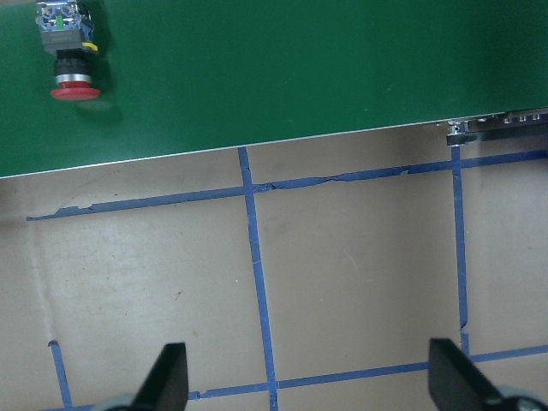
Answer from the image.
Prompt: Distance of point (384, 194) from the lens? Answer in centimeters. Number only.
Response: 45.6

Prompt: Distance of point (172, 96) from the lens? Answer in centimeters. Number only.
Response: 36.1

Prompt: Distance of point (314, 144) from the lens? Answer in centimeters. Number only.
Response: 44.5

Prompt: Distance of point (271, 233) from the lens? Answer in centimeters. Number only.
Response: 45.8

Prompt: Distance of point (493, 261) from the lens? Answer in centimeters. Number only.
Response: 47.2

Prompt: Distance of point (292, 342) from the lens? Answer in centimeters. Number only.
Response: 47.8

